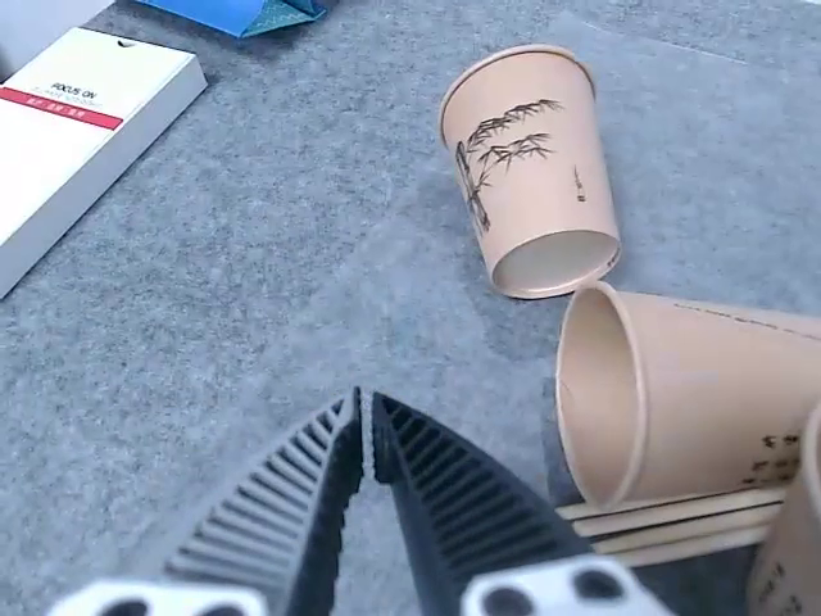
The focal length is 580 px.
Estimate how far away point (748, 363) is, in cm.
16.8
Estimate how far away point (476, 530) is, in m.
0.09
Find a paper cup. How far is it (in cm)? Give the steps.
Pixel: (517, 116)
Edge pixels: (506, 50), (549, 295)
Size in pixels = sqrt((549 - 506)^2 + (295 - 50)^2) = 249 px
True size ≈ 10.5 cm
Distance from the camera = focal length * true size / size in pixels = 580 * 10.5 / 249 = 24.5 cm
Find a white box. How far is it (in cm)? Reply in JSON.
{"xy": [93, 102], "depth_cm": 32.9}
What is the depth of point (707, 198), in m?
0.29
